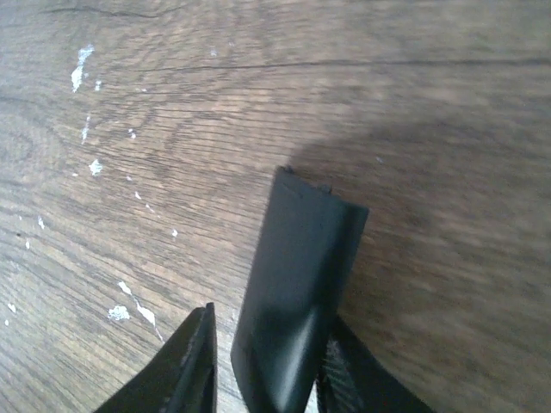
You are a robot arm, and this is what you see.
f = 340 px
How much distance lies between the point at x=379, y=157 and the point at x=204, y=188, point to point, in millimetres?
roughly 61 millimetres
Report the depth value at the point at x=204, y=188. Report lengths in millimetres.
roughly 118 millimetres
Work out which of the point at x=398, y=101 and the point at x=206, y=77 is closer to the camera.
the point at x=398, y=101
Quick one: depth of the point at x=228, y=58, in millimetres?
roughly 108 millimetres
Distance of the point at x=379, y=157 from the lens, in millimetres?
roughly 86 millimetres
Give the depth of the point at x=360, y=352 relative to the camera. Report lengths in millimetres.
roughly 66 millimetres
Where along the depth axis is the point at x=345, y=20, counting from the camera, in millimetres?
roughly 87 millimetres
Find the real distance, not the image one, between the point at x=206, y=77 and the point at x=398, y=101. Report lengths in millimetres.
roughly 65 millimetres
